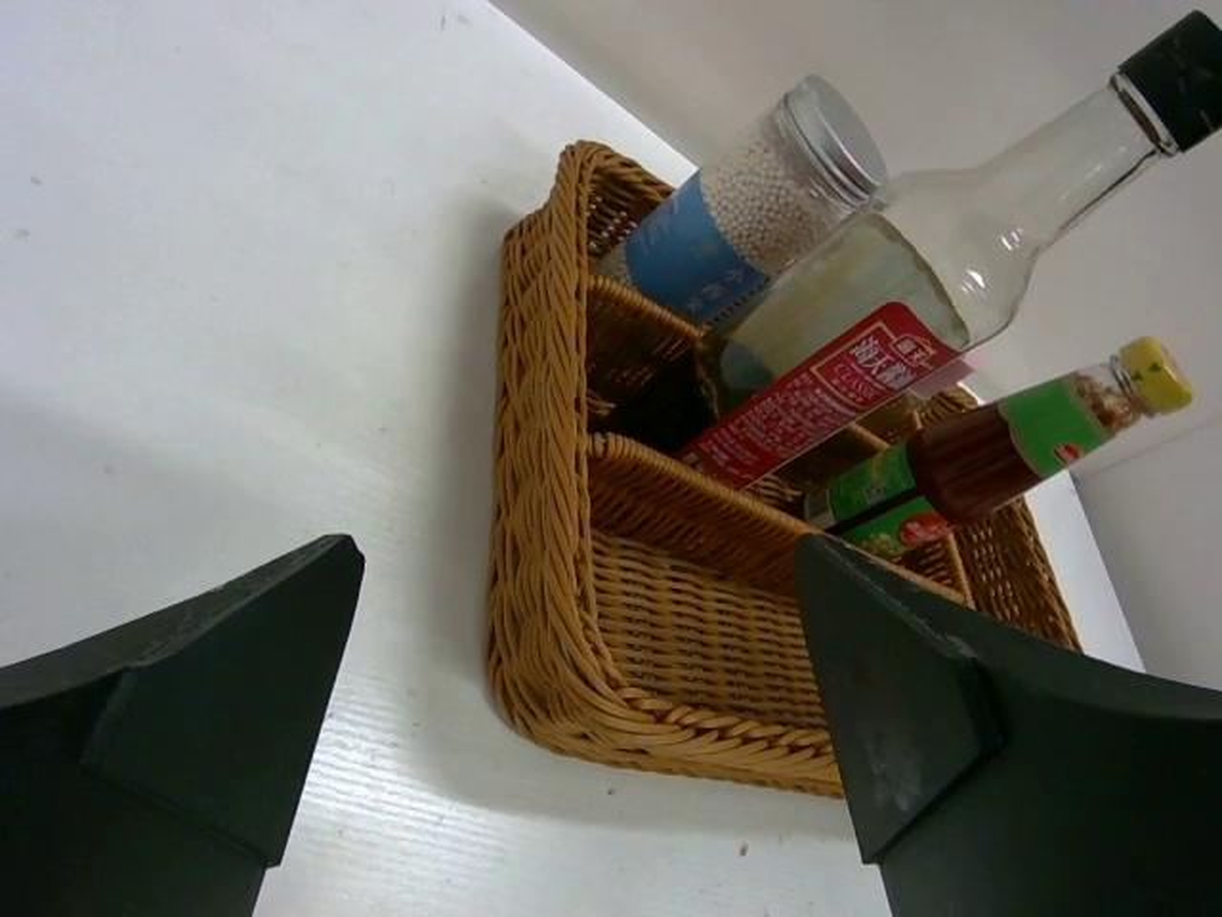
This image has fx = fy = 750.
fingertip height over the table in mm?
About 125 millimeters
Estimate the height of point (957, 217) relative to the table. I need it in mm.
About 182 millimeters
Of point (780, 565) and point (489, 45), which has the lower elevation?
Point (489, 45)
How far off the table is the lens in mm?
About 234 millimeters
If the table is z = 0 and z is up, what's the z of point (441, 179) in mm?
About 0 millimeters
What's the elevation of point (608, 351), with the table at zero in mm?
About 32 millimeters
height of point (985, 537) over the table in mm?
About 34 millimeters
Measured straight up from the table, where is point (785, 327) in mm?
About 119 millimeters
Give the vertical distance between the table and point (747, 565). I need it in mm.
About 25 millimeters
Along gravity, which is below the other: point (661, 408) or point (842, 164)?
Point (661, 408)
